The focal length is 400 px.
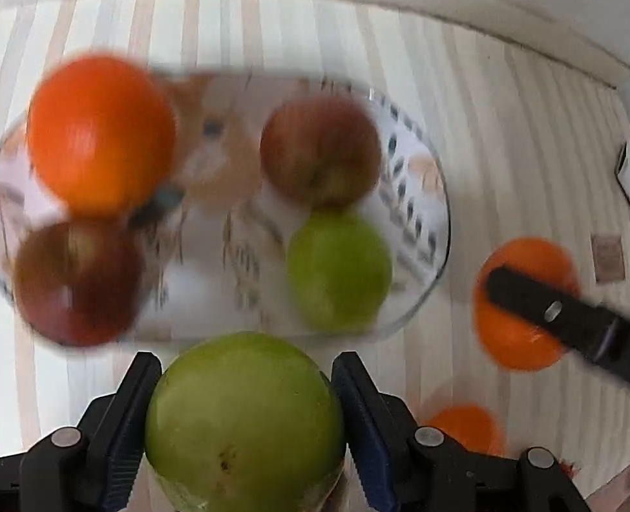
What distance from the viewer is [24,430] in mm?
172

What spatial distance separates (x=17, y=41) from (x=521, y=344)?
37.3 centimetres

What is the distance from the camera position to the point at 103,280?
144 mm

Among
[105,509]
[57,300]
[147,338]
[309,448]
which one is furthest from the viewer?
[147,338]

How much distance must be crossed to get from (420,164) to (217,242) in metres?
0.137

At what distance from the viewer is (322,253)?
0.185 metres

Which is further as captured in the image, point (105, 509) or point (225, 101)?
point (225, 101)

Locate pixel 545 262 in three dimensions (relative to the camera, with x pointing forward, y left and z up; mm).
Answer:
(163, -109, -3)

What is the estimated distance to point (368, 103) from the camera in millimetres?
241

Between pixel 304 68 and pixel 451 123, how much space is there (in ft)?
0.404

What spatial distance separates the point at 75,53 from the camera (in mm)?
216

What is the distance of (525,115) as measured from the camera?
12.80 inches

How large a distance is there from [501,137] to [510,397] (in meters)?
0.211

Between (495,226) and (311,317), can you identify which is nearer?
(311,317)

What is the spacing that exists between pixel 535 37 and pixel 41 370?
52.8 centimetres

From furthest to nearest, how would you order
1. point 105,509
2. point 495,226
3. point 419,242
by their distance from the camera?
point 495,226
point 419,242
point 105,509

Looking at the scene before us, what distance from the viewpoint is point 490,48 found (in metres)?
0.328

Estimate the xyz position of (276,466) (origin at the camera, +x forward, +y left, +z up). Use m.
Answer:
(0.076, 0.007, -0.045)

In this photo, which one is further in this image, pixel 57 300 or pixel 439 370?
pixel 439 370

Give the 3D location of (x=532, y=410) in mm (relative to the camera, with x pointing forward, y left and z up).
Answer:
(276, -186, -124)

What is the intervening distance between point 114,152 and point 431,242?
185 millimetres

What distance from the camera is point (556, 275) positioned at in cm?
16.1

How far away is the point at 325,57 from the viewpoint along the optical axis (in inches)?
10.60
